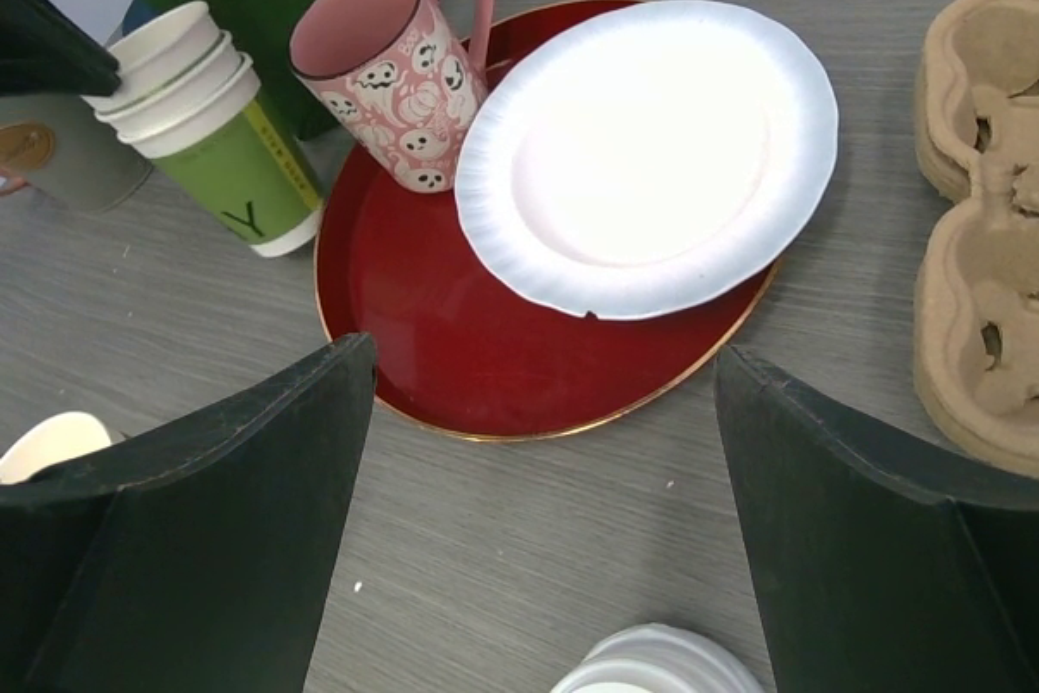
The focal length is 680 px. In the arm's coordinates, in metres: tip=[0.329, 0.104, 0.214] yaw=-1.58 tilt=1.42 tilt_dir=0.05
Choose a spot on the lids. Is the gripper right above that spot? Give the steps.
Lids: at (664, 668)
Going straight down, the gripper lands at: (692, 526)
Error right in the picture: about -0.008 m
Error up in the picture: about -0.057 m
Picture right, in the arm's axes = (cos(yaw), sin(yaw)) = (cos(-1.58), sin(-1.58)) = (-0.009, -1.000)
Picture up, in the arm's axes = (-sin(yaw), cos(yaw)) = (1.000, -0.009)
Move = error right * picture right + error up * picture up = -0.008 * (-0.009, -1.000) + (-0.057) * (1.000, -0.009) = (-0.057, 0.009) m
New position = tip + move = (0.329, 0.104) + (-0.057, 0.009) = (0.272, 0.113) m
Length of the move = sqrt((-0.057)^2 + 0.009^2) = 0.058 m
Lined up (within 0.02 m)? 0.058 >= 0.02, so no
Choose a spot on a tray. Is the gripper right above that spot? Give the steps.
Tray: at (483, 366)
Going straight down, the gripper lands at: (692, 526)
Error right in the picture: about -0.107 m
Error up in the picture: about 0.091 m
Picture right, in the arm's axes = (cos(yaw), sin(yaw)) = (cos(-1.58), sin(-1.58)) = (-0.009, -1.000)
Picture up, in the arm's axes = (-sin(yaw), cos(yaw)) = (1.000, -0.009)
Move = error right * picture right + error up * picture up = -0.107 * (-0.009, -1.000) + 0.091 * (1.000, -0.009) = (0.092, 0.106) m
New position = tip + move = (0.329, 0.104) + (0.092, 0.106) = (0.421, 0.210) m
Length of the move = sqrt(0.092^2 + 0.106^2) = 0.140 m
Lined up (within 0.02 m)? 0.140 >= 0.02, so no
